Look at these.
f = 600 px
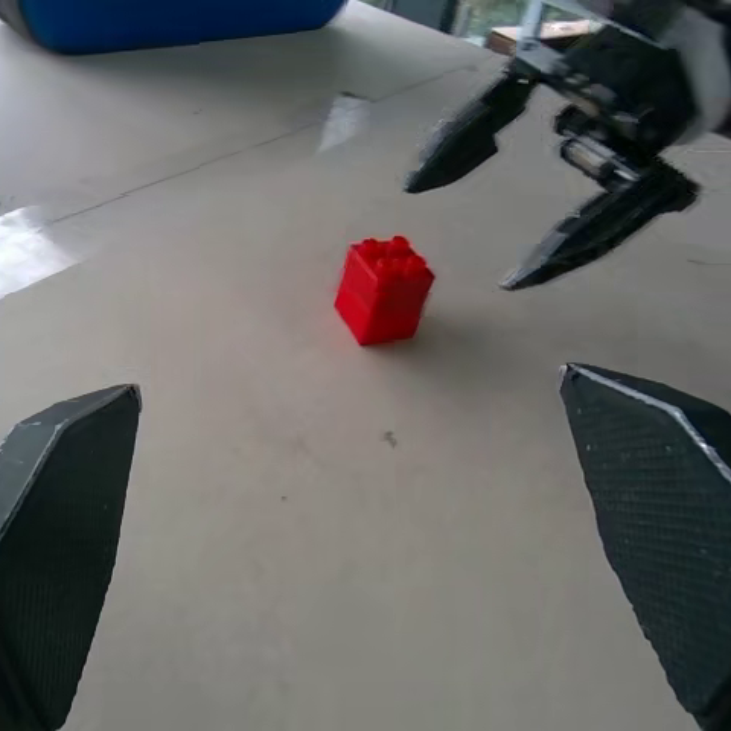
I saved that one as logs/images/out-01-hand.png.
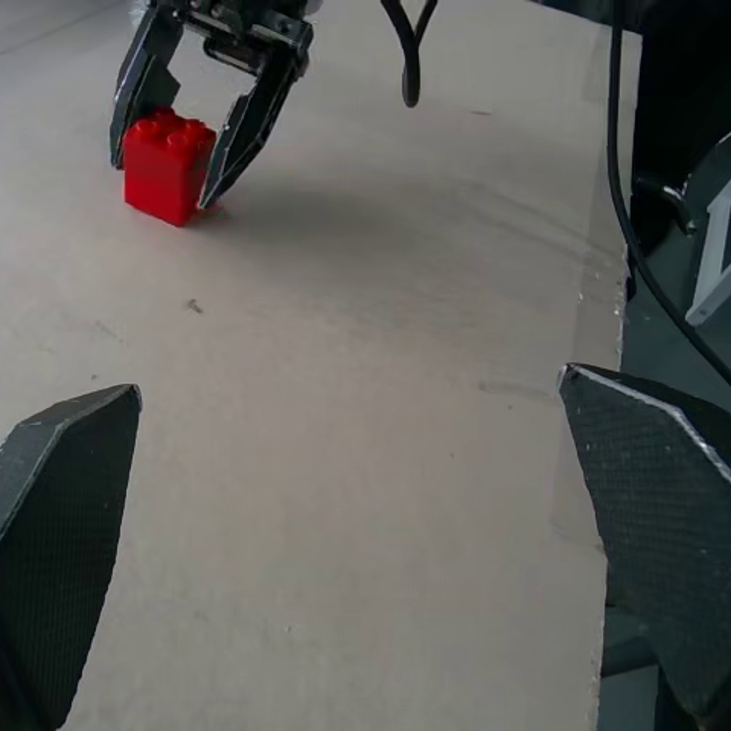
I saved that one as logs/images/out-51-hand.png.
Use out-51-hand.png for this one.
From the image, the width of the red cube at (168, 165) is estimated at four centimetres.
